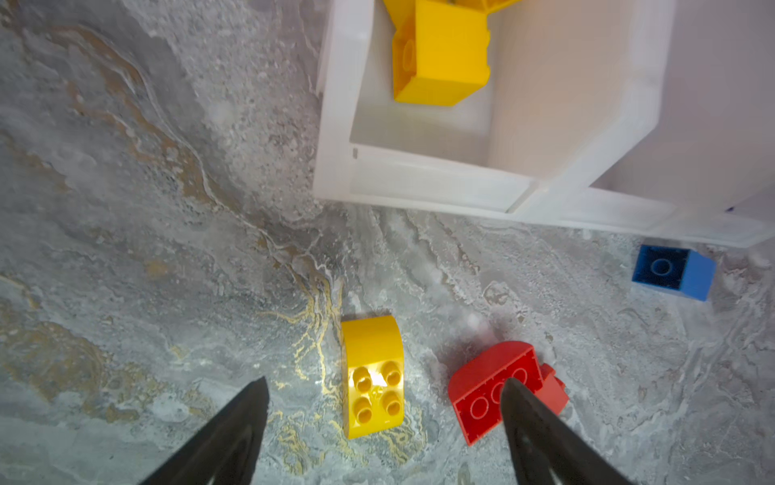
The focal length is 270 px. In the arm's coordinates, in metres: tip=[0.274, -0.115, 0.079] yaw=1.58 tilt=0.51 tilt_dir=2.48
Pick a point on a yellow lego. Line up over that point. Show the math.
Yellow lego: pixel (372, 347)
Where the gripper would land: (346, 327)
Error right in the picture ~ 0.013 m
Error up in the picture ~ -0.009 m
Picture right, in the arm's axes = (cos(yaw), sin(yaw)) = (cos(1.58), sin(1.58)) = (-0.009, 1.000)
Picture up, in the arm's axes = (-sin(yaw), cos(yaw)) = (-1.000, -0.009)
Move = error right * picture right + error up * picture up = 0.013 * (-0.009, 1.000) + (-0.009) * (-1.000, -0.009) = (0.009, 0.013) m
Goal = tip + move = (0.274, -0.115) + (0.009, 0.013) = (0.283, -0.102) m
Length of the move = sqrt(0.009**2 + 0.013**2) = 0.016 m
Lined up to begin with (within 0.02 m)? 0.016 < 0.02, so yes
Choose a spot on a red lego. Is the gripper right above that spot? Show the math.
Red lego: pixel (510, 359)
Where the gripper would land: (346, 327)
Error right in the picture ~ 0.102 m
Error up in the picture ~ -0.027 m
Picture right, in the arm's axes = (cos(yaw), sin(yaw)) = (cos(1.58), sin(1.58)) = (-0.009, 1.000)
Picture up, in the arm's axes = (-sin(yaw), cos(yaw)) = (-1.000, -0.009)
Move = error right * picture right + error up * picture up = 0.102 * (-0.009, 1.000) + (-0.027) * (-1.000, -0.009) = (0.026, 0.102) m
Goal = tip + move = (0.274, -0.115) + (0.026, 0.102) = (0.300, -0.013) m
Length of the move = sqrt(0.026**2 + 0.102**2) = 0.105 m
Lined up (within 0.02 m)? 0.105 >= 0.02, so no
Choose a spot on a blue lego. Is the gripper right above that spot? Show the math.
Blue lego: pixel (674, 270)
Where the gripper would land: (346, 327)
Error right in the picture ~ 0.258 m
Error up in the picture ~ 0.017 m
Picture right, in the arm's axes = (cos(yaw), sin(yaw)) = (cos(1.58), sin(1.58)) = (-0.009, 1.000)
Picture up, in the arm's axes = (-sin(yaw), cos(yaw)) = (-1.000, -0.009)
Move = error right * picture right + error up * picture up = 0.258 * (-0.009, 1.000) + 0.017 * (-1.000, -0.009) = (-0.019, 0.258) m
Goal = tip + move = (0.274, -0.115) + (-0.019, 0.258) = (0.255, 0.143) m
Length of the move = sqrt((-0.019)**2 + 0.258**2) = 0.259 m
Lined up (within 0.02 m)? 0.259 >= 0.02, so no
